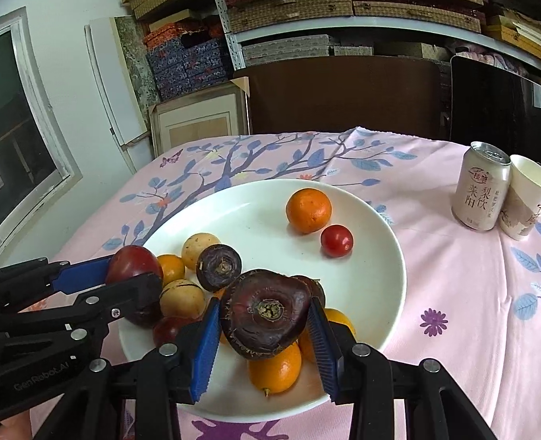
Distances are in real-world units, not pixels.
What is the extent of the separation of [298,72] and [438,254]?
3.125ft

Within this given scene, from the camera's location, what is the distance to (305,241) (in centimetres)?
24.5

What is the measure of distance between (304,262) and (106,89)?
1.415m

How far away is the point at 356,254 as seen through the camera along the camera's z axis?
8.37 inches

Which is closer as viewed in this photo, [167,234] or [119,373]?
[119,373]

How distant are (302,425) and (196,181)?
0.379 m

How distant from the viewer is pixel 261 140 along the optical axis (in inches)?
18.96

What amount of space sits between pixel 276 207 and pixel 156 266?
170 millimetres

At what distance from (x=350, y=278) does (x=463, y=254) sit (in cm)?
13.1

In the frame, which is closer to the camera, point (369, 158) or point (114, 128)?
point (369, 158)

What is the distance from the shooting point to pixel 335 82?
0.856 metres

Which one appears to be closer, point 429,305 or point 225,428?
point 225,428

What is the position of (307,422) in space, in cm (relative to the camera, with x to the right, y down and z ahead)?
(2.5, 13.2, 11.9)

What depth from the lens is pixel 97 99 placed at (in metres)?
0.952

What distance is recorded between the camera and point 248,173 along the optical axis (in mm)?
393

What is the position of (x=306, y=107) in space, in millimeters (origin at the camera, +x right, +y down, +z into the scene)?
(152, -484, 965)

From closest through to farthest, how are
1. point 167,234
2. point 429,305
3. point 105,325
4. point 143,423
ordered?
point 143,423 → point 105,325 → point 429,305 → point 167,234

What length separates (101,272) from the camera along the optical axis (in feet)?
0.444

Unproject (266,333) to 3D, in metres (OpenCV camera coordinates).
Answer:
(-0.001, 0.047, 0.095)

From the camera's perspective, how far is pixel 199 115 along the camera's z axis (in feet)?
3.660

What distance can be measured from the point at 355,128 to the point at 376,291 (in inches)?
15.38

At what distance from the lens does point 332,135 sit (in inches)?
17.34

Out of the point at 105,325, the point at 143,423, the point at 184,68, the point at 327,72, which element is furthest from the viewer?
the point at 184,68
